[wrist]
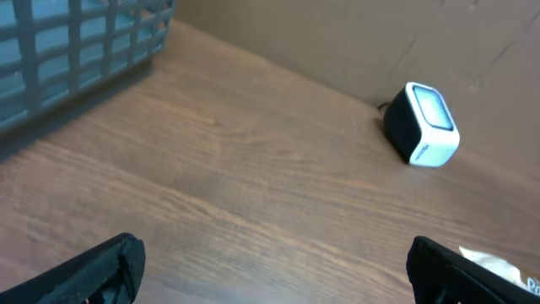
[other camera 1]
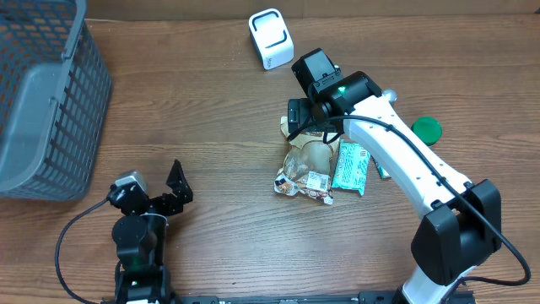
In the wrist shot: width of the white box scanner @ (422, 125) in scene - 11.3 cm.
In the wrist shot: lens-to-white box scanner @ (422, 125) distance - 41.7 cm.
